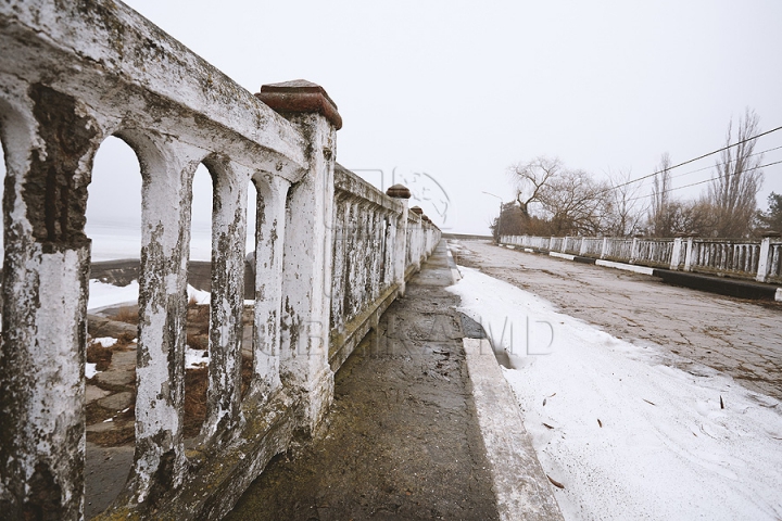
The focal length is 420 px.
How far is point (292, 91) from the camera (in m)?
1.31
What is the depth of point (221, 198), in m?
1.09
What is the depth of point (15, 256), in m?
0.78
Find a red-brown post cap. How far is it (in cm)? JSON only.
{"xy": [300, 100], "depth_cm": 130.2}
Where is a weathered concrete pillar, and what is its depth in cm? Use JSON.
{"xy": [163, 319], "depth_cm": 95.2}
